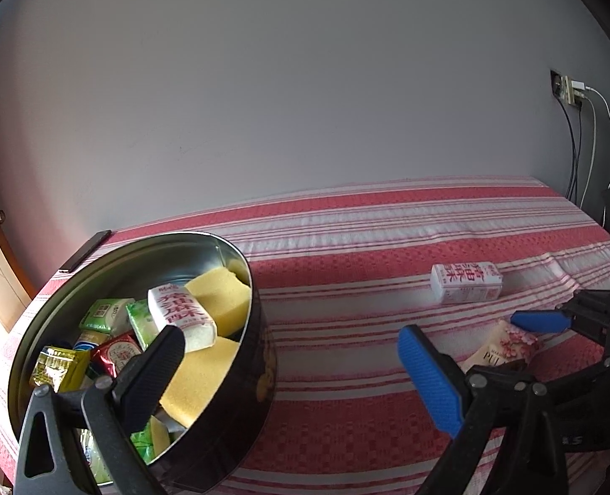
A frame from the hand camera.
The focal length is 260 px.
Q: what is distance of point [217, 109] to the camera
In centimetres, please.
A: About 34.5 cm.
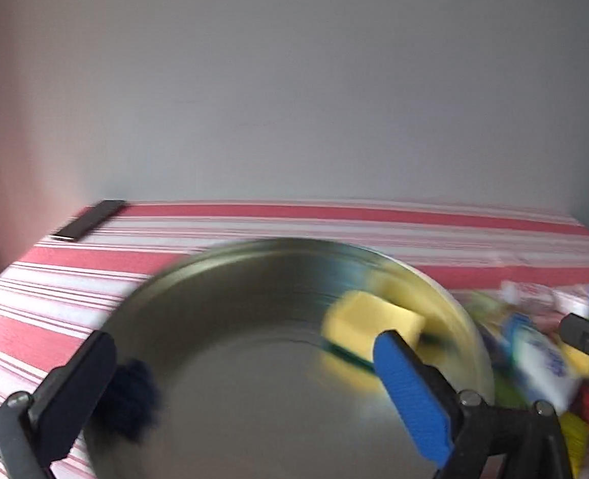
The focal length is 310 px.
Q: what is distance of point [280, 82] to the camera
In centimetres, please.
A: About 42.4 cm.
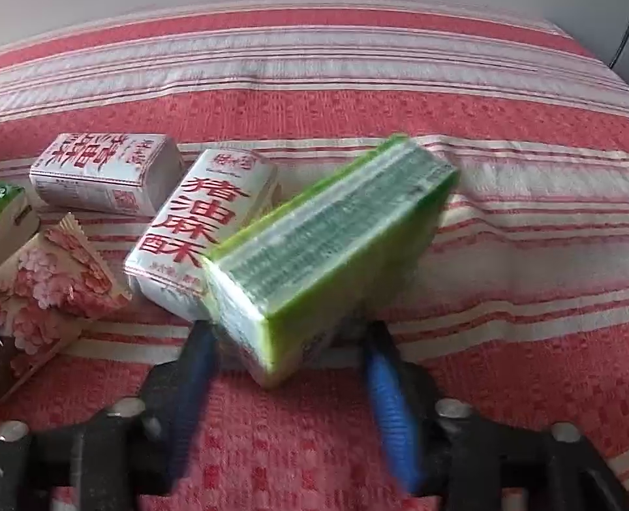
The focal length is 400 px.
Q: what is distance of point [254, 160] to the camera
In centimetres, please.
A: About 14.9 cm.
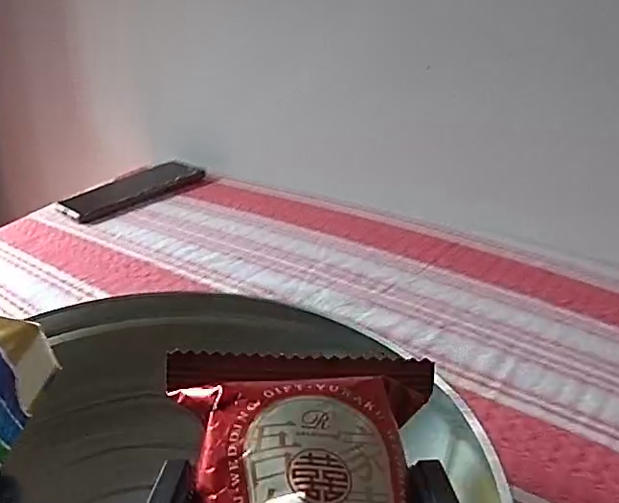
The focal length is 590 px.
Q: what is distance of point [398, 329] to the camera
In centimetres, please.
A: About 36.9 cm.
